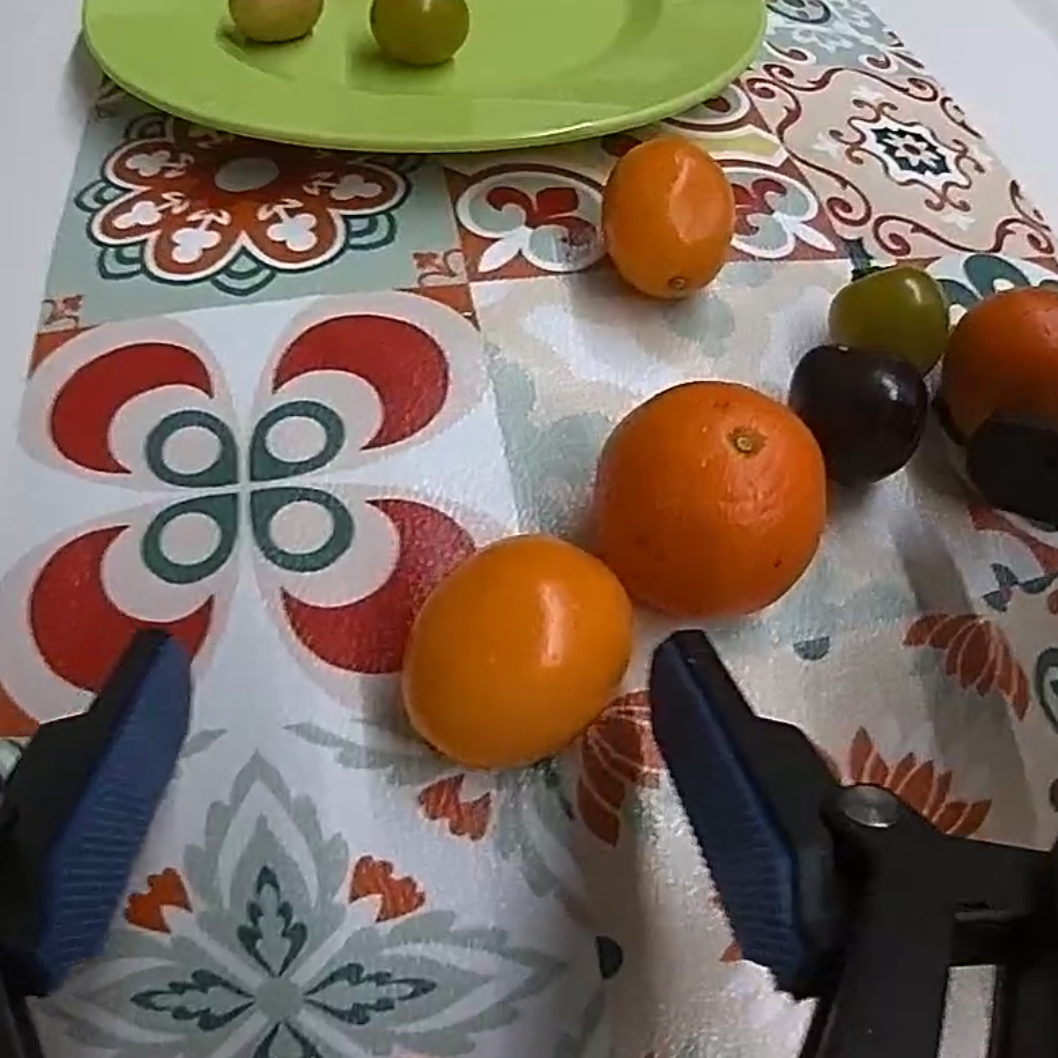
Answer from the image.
If the dark-speckled orange seen at (1027, 362) and the bigger orange seen at (707, 497) traded places in a tray, with the bigger orange seen at (707, 497) moving to where the dark-speckled orange seen at (1027, 362) is, which way in the image would the bigger orange seen at (707, 497) move, left or right? Answer: right
Could the gripper sweep through the whole left half of the photo and hit the dark plum? Answer: no
Moving a pointer rightward across the image, is the small orange seen at (518, 653) reached after the green fruit seen at (889, 318)? Answer: no
Which side of the small orange seen at (518, 653), left or right in the camera view, faces away from the dark-speckled orange seen at (1027, 362)? Answer: left
